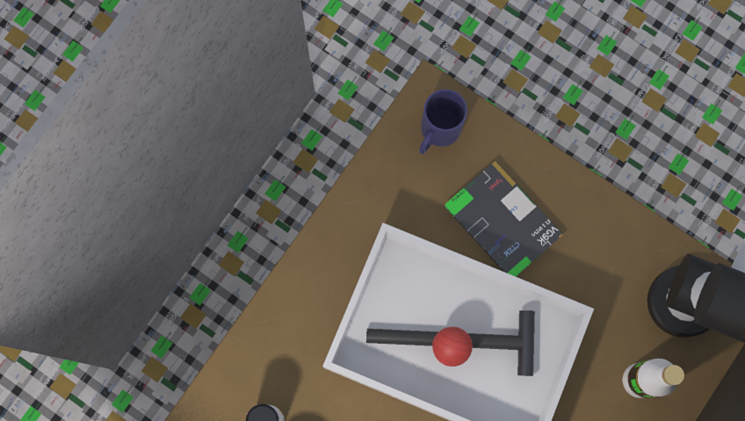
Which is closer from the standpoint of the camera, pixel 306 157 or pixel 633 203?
pixel 633 203

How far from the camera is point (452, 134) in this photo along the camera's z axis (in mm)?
2035

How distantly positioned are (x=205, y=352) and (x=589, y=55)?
1.215 metres

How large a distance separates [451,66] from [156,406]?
43.81 inches

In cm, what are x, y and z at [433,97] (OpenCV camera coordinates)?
(10.4, -19.2, 203.3)

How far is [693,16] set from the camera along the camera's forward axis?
304.8 cm

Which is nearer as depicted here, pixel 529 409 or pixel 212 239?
pixel 529 409

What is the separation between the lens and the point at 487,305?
6.757 feet

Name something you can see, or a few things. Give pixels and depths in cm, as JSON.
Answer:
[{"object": "ball", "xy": [452, 346], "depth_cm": 195.8}, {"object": "mug", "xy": [442, 116], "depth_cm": 211.8}]

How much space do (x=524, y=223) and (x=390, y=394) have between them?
1.253 ft

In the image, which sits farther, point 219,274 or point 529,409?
point 219,274

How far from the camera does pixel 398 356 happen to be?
2.043 metres

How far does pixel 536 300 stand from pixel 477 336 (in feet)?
0.410

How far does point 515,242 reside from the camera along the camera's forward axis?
206.8 centimetres

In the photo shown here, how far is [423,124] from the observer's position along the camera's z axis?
6.747ft

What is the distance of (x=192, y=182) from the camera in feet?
8.086

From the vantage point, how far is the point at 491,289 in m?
2.064

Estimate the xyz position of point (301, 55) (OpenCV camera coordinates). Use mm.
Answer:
(-156, -342, 2633)
